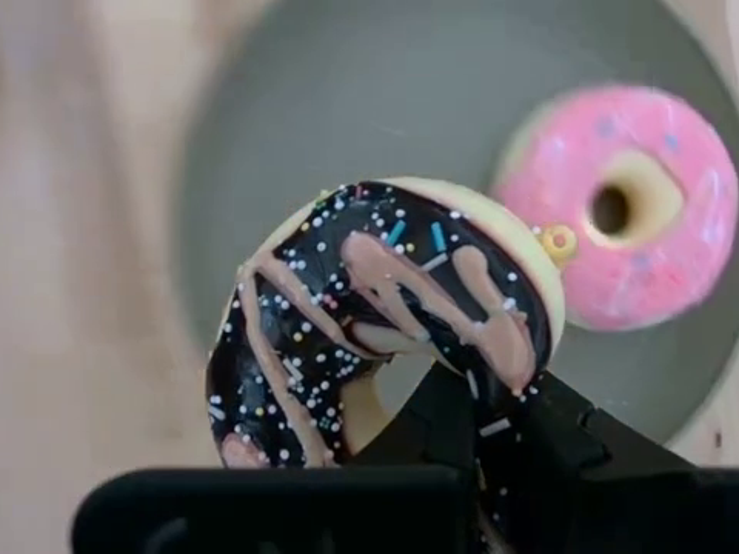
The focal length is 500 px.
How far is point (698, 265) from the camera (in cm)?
16.1
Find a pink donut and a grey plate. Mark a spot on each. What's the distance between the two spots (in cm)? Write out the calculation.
Pink donut: pixel (621, 146), depth ≈ 15.9 cm
Grey plate: pixel (377, 86), depth ≈ 17.8 cm
Offset across the image ≈ 8.4 cm
Depth offset = 17.8 - 15.9 = 1.9 cm
Distance = √(offset across the image² + depth offset²) = √(8.4² + 1.9²) = 8.6 cm
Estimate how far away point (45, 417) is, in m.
0.175
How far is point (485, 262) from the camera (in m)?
0.084
